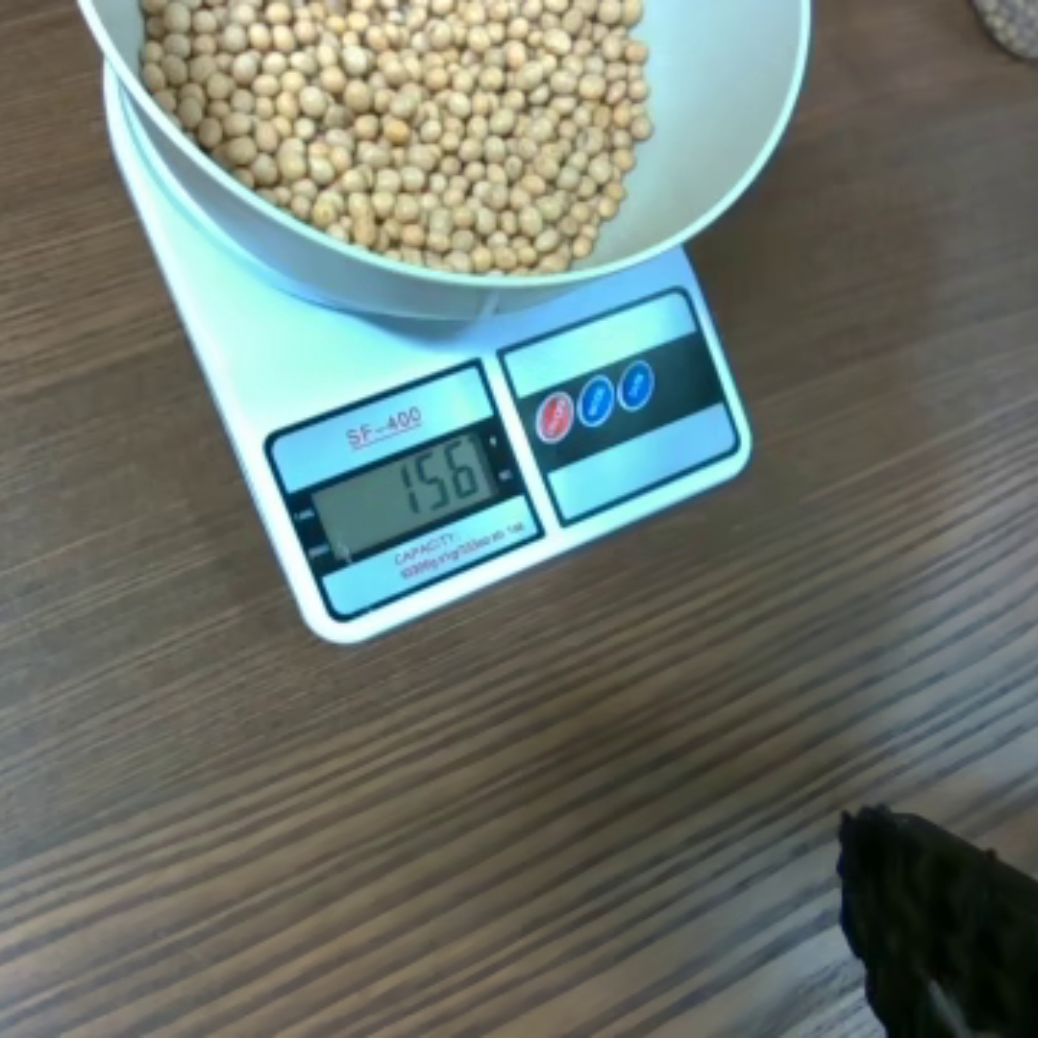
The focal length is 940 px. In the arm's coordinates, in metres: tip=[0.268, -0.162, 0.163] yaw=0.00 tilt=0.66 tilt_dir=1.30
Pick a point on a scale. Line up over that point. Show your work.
Scale: pixel (506, 462)
Spot straight below the gripper: (300, 748)
Offset right in the image ≈ 0.055 m
Offset up in the image ≈ 0.082 m
Image right, in the arm's axes = (cos(yaw), sin(yaw)) = (cos(0.00), sin(0.00)) = (1.000, 0.000)
Image up, in the arm's axes = (-sin(yaw), cos(yaw)) = (0.000, 1.000)
Move = offset right · image right + offset up · image up = 0.055 · (1.000, 0.000) + 0.082 · (0.000, 1.000) = (0.055, 0.082) m
Goal = tip + move = (0.268, -0.162) + (0.055, 0.082) = (0.323, -0.080) m
Length of the move = √(0.055² + 0.082²) = 0.099 m
Lined up to begin with (within 0.02 m)? 0.099 ≥ 0.02, so no
